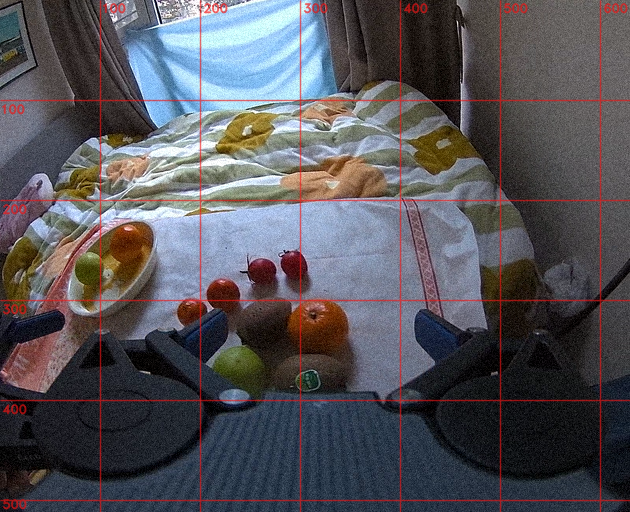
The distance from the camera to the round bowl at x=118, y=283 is 0.383m.
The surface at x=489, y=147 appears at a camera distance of 1.019m.
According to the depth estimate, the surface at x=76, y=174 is 1.031m from the camera.
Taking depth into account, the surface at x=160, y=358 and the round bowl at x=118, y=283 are 0.413m apart.
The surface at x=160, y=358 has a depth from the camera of 0.073m.
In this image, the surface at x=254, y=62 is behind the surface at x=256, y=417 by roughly 1.278m.
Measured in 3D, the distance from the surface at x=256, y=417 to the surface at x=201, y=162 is 1.103m.
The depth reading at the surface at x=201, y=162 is 1.012m.
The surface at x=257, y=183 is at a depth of 0.815m.
